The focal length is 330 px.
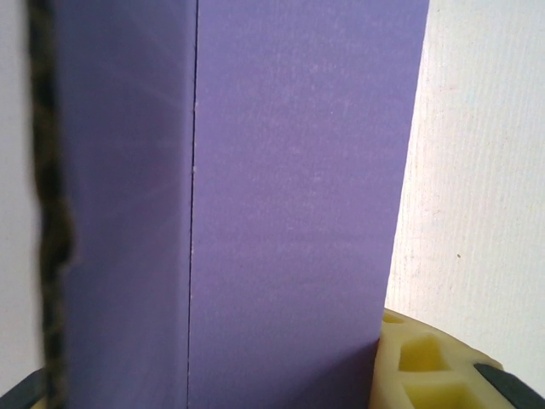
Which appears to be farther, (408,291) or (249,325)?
(408,291)

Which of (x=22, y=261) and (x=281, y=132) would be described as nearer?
(x=281, y=132)

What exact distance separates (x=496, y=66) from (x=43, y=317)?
10.46 inches

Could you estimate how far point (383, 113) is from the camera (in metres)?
0.06

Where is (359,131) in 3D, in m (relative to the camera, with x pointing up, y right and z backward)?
(0.014, 0.017, -0.063)

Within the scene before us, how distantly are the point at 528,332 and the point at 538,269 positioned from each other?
4.0 cm

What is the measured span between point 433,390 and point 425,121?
0.15 meters

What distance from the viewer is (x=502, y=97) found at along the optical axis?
18.2 centimetres

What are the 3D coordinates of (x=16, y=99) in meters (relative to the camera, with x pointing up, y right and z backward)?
(0.046, -0.112, -0.146)

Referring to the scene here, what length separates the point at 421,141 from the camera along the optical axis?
0.18m

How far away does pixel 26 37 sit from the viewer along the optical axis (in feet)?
0.47

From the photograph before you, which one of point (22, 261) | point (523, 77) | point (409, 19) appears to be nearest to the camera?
point (409, 19)

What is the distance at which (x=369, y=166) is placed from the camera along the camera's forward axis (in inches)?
2.53

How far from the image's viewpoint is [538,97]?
0.607 ft

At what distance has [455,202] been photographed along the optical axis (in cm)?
18.5

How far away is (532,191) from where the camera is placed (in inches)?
7.57

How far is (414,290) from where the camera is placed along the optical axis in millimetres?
188

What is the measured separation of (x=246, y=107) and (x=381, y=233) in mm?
36

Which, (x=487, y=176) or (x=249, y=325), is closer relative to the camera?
(x=249, y=325)

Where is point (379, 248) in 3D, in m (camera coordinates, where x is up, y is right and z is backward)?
(-0.009, 0.022, -0.068)

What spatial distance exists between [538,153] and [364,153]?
187 millimetres

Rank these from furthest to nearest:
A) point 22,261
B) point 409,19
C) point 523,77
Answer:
point 523,77 > point 22,261 > point 409,19

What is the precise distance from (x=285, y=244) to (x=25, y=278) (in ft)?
0.49
